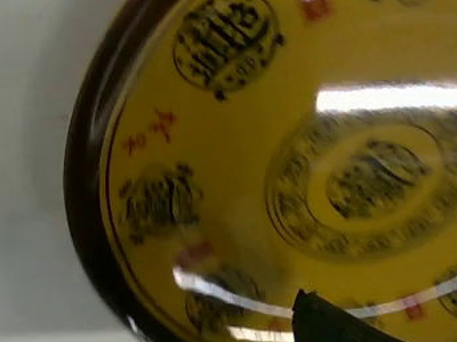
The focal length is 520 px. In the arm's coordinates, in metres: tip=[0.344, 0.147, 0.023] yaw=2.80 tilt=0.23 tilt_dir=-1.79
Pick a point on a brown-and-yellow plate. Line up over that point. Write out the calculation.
Brown-and-yellow plate: pixel (359, 160)
Going straight down, the gripper lands at: (140, 304)
Offset right in the image ~ 0.055 m
Offset up in the image ~ 0.043 m
Image right, in the arm's axes = (cos(yaw), sin(yaw)) = (cos(2.80), sin(2.80)) = (-0.942, 0.335)
Image up, in the arm's axes = (-sin(yaw), cos(yaw)) = (-0.335, -0.942)
Move = offset right * image right + offset up * image up = 0.055 * (-0.942, 0.335) + 0.043 * (-0.335, -0.942) = (-0.066, -0.022) m
Goal = tip + move = (0.344, 0.147) + (-0.066, -0.022) = (0.278, 0.125) m
Distance to move = sqrt((-0.066)**2 + (-0.022)**2) = 0.070 m
Already lined up (within 0.02 m)? 0.070 >= 0.02, so no
